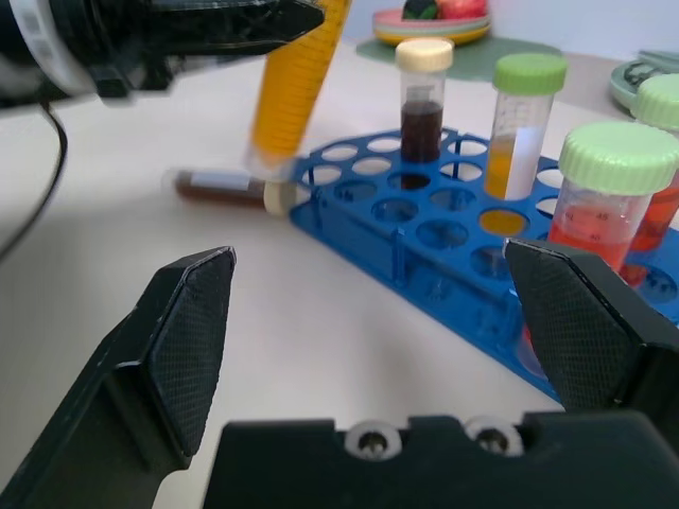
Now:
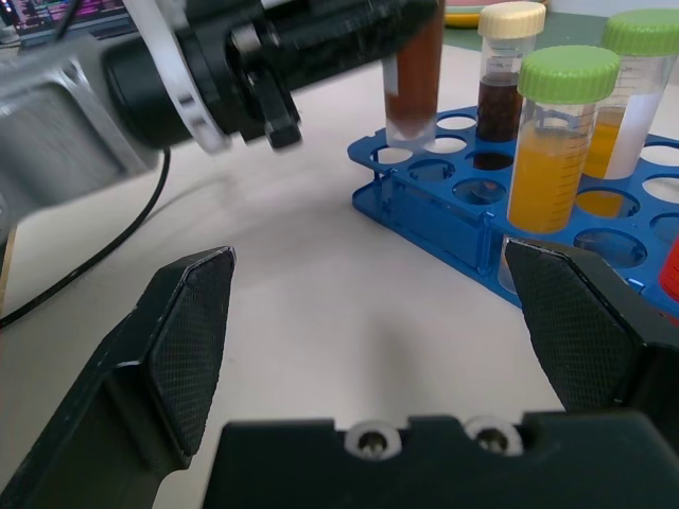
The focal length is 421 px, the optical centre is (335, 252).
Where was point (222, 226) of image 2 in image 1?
[164, 241]
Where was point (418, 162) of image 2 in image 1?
[343, 183]
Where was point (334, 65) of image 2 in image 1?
moved
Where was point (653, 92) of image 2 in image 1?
[538, 125]
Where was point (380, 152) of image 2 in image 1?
[313, 171]
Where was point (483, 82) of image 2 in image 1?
[403, 109]
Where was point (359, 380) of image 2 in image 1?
[279, 386]
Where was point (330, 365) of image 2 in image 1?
[254, 372]
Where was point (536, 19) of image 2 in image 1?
[443, 56]
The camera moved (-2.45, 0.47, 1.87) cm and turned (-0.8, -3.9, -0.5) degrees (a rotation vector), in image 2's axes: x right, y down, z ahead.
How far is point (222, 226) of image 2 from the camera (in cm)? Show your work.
Same point in image 1: (164, 241)
Lens distortion: small
Without the rotation = (164, 241) rotated by (0.8, 3.9, 0.5) degrees = (197, 234)
Disparity in x = 197 - 222 = -25 px
Pixels from centre = 197 - 335 = -138 px
Depth = (focal length * move right - pixels from centre * move ahead) / disparity = (421 * (-2.45) - (-138) * 1.87) / (-25) = (-1031.45 - (-258.06)) / (-25) = -773.39 / (-25) = 30.9 cm
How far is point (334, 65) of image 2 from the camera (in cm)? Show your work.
Same point in image 1: it moved, so can't triangulate
Depth ≈ 16.5 cm
